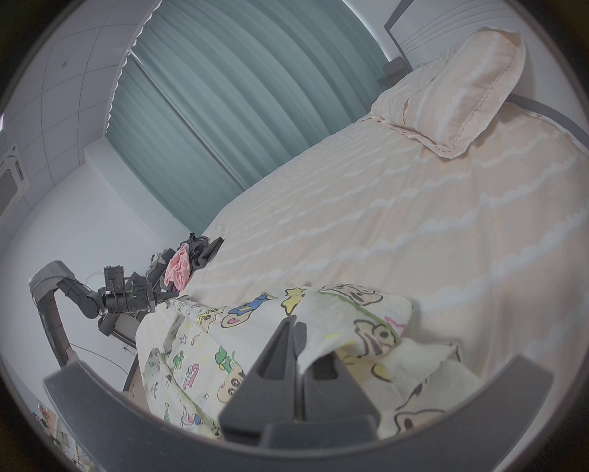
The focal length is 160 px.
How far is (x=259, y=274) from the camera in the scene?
28.1 centimetres

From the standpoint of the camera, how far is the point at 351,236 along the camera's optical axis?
0.20 metres

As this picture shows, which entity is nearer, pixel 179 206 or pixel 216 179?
pixel 216 179

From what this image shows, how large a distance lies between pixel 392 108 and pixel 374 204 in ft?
1.41

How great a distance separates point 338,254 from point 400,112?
0.44m

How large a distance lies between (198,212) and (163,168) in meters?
0.78

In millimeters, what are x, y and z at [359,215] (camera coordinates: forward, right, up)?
(217, 94, 30)

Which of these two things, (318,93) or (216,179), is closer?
(318,93)

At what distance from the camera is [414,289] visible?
0.356 feet

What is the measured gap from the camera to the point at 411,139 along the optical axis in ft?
0.88

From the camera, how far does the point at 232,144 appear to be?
1.35 meters

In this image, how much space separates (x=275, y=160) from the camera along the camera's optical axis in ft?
4.60

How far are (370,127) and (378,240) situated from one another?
0.58 meters

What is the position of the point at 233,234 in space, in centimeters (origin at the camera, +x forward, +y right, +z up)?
(59.2, -23.7, 0.7)

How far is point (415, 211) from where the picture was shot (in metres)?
0.16

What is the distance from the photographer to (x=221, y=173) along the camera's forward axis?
5.113 feet

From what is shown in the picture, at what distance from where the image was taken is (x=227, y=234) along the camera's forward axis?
25.48 inches

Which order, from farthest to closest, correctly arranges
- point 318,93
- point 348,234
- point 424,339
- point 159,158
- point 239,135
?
1. point 159,158
2. point 239,135
3. point 318,93
4. point 348,234
5. point 424,339

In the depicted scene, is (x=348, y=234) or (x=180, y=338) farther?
(x=180, y=338)

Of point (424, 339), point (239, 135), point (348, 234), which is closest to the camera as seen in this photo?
point (424, 339)

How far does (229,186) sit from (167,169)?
970 millimetres

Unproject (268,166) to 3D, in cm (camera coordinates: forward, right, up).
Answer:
(145.8, -25.1, 67.7)

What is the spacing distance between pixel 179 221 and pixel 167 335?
8.286 feet
